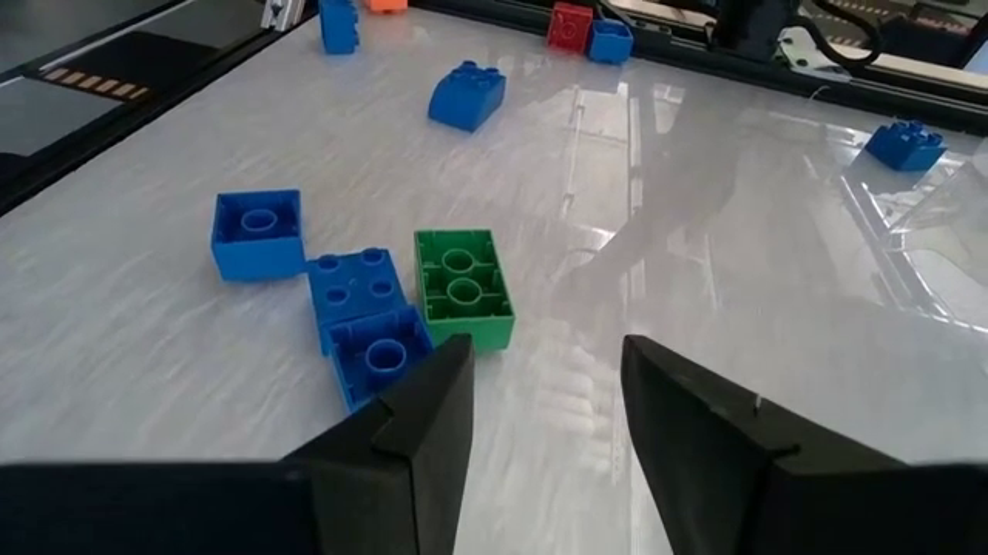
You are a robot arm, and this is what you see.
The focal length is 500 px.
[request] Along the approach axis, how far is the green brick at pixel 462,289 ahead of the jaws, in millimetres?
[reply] 77 millimetres
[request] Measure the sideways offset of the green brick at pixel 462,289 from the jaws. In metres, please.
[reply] left by 0.021 metres
